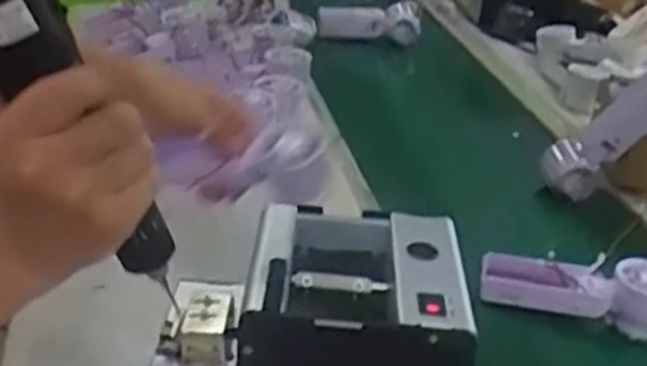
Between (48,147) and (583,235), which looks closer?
(48,147)

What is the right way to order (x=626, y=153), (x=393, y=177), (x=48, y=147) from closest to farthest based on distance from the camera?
(x=48, y=147), (x=626, y=153), (x=393, y=177)

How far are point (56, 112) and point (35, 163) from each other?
37 mm

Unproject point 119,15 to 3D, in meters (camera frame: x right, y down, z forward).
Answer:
(-0.296, -0.243, 1.216)

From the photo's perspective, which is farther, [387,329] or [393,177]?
[393,177]

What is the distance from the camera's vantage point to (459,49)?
4.470 ft

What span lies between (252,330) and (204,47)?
0.643 m

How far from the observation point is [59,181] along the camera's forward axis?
0.418 m

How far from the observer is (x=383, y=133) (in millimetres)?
1479

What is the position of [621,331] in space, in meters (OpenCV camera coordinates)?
(0.257, 0.128, 0.754)

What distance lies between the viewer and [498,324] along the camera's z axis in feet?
2.431

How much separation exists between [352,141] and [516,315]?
749 millimetres

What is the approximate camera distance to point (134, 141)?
43.4cm

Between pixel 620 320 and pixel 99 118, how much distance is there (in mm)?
517

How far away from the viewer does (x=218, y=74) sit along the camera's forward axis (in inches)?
39.22

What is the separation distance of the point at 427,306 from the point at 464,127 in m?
0.997

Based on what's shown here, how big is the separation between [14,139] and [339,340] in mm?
195

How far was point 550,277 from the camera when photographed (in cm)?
74.2

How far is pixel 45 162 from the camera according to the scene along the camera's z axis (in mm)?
427

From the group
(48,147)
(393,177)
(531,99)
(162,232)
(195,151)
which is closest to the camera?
(48,147)

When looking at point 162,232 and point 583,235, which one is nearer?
point 162,232

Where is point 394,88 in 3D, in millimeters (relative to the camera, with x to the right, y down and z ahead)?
(118, -158, 1422)

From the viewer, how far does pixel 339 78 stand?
4.558ft
